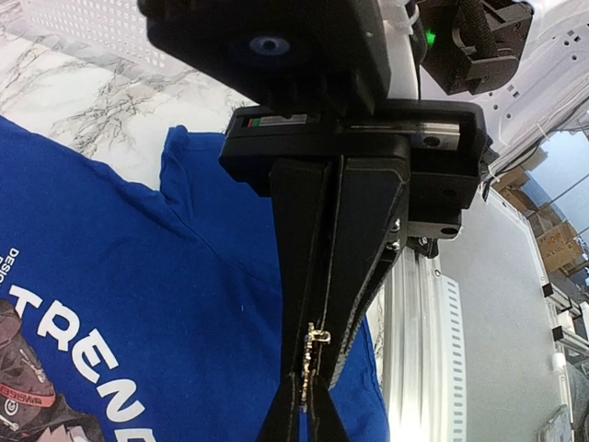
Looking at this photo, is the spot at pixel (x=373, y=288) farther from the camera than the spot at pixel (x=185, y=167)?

no

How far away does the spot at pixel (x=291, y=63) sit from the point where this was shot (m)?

Somewhere near 0.060 meters.

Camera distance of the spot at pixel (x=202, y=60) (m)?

The camera is 0.057 meters from the spot at pixel (x=202, y=60).

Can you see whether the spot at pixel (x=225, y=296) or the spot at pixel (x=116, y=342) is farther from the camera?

the spot at pixel (x=225, y=296)

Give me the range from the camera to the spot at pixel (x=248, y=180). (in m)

The depth is 0.129 meters.

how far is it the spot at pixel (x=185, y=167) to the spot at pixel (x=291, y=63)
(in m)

It comes to 0.234 meters.

